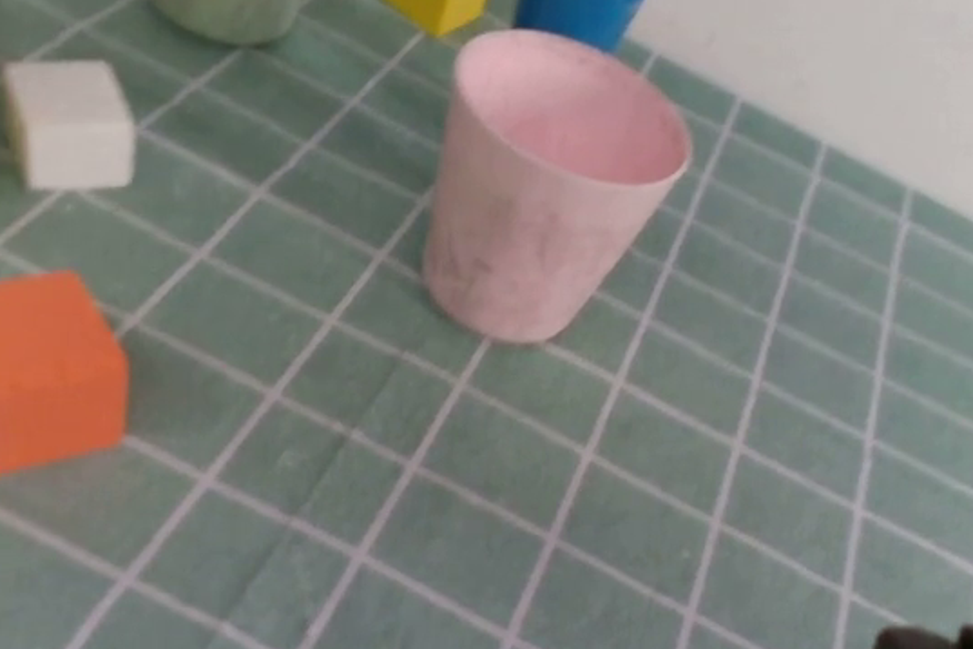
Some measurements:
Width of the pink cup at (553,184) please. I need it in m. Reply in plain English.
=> From the image, the width of the pink cup at (553,184) is estimated at 0.071 m.
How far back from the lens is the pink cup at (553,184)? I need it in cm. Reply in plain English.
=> Seen from the camera, the pink cup at (553,184) lies at a depth of 32.1 cm.
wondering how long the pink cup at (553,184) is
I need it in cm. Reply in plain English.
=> Measured end to end, the pink cup at (553,184) is approximately 10.2 cm.
